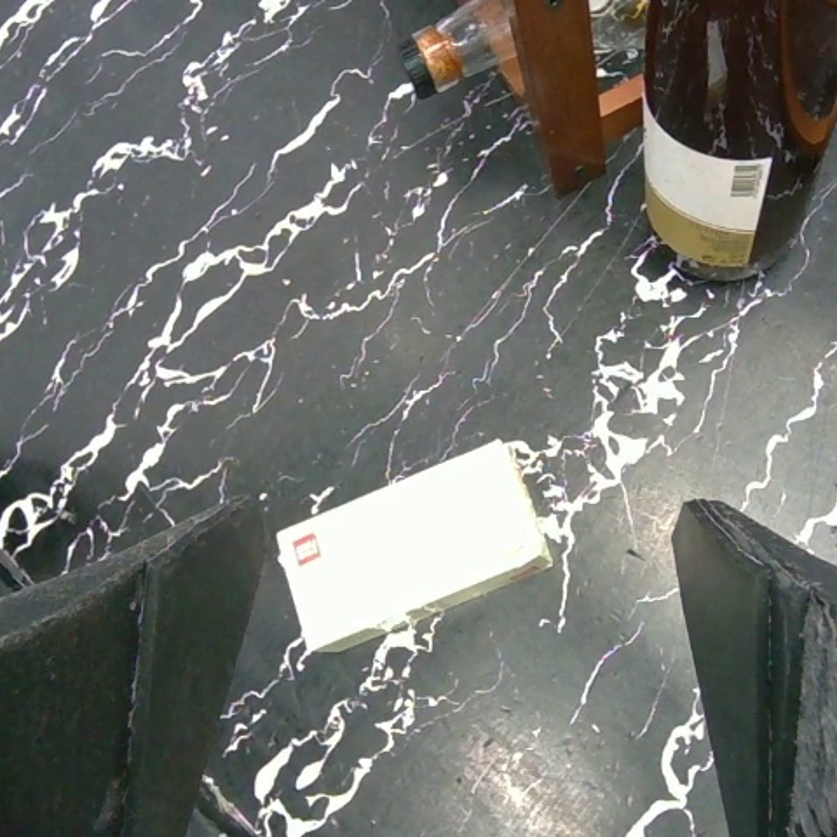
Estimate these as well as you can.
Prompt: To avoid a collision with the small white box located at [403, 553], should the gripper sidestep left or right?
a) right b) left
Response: a)

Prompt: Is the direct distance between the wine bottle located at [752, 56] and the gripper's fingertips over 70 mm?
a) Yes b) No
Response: a)

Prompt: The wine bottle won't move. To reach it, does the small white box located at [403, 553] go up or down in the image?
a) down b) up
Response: b)

